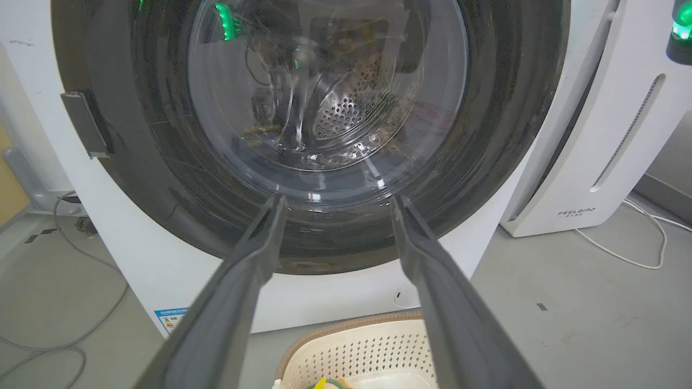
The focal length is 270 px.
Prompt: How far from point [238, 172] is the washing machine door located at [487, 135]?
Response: around 0.320m

